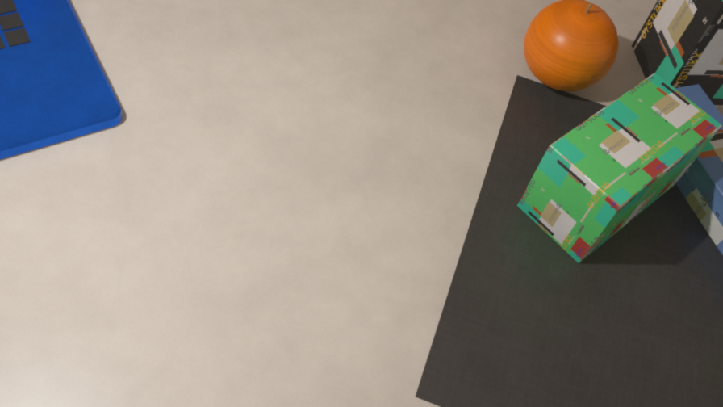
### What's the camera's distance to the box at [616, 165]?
0.532 meters

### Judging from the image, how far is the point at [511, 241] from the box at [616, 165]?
0.094 meters

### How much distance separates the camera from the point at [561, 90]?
0.655 meters

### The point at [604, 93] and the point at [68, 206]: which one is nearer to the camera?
the point at [68, 206]

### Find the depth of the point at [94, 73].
0.597 meters

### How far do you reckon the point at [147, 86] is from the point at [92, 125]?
0.062 meters

